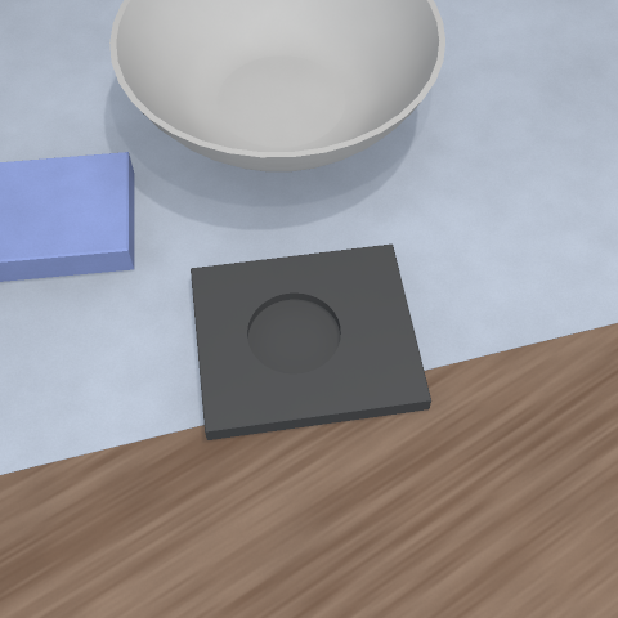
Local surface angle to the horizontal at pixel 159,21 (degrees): 59°
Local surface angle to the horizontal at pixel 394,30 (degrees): 53°
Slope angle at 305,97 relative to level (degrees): 0°
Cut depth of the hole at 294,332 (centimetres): 0.5 centimeters
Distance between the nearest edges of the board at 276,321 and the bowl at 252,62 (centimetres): 3.8 centimeters
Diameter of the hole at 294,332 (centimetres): 4.0 centimeters
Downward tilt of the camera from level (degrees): 58°
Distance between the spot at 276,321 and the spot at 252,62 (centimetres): 16.2 centimeters
